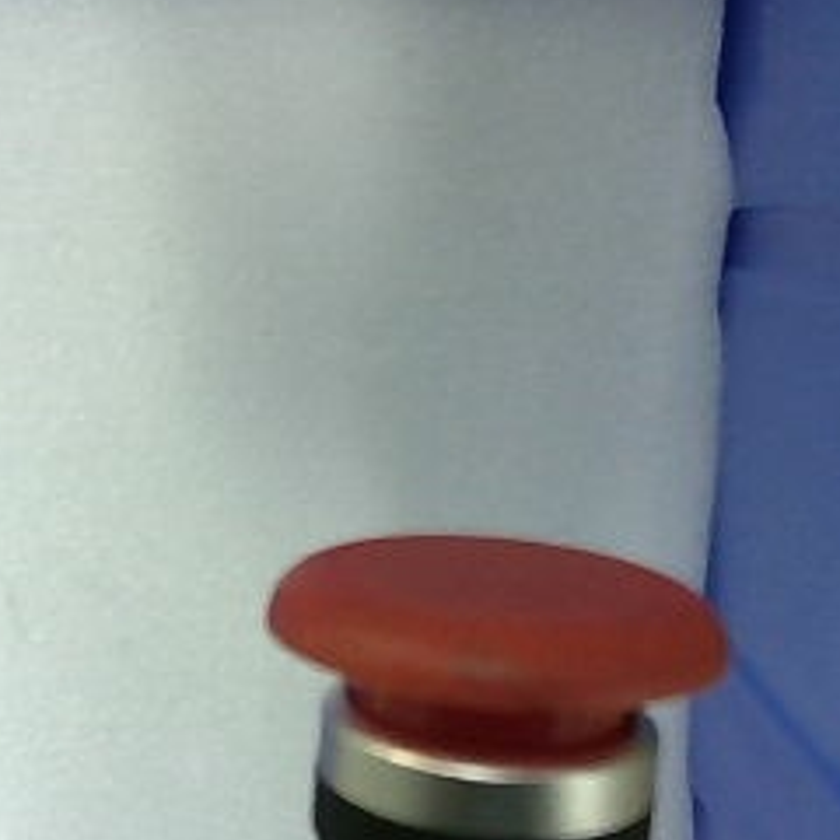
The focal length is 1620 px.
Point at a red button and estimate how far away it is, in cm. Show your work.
Position in the image: (470, 642)
Edge pixels: (269, 614), (720, 678)
Size in the image = √((720 − 269)² + (678 − 614)²) = 456 px
Real size ≈ 4.1 cm
Distance from the camera = focal length × real size / size in the image = 1620 × 4.1 / 456 = 14.6 cm
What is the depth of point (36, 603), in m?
0.326
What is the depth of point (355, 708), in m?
0.142
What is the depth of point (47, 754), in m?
0.332
